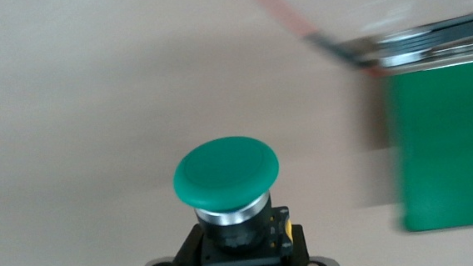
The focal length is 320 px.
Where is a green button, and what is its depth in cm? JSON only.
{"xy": [227, 172], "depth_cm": 12.0}
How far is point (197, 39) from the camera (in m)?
0.300
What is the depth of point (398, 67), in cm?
23.6
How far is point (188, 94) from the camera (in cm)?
32.1
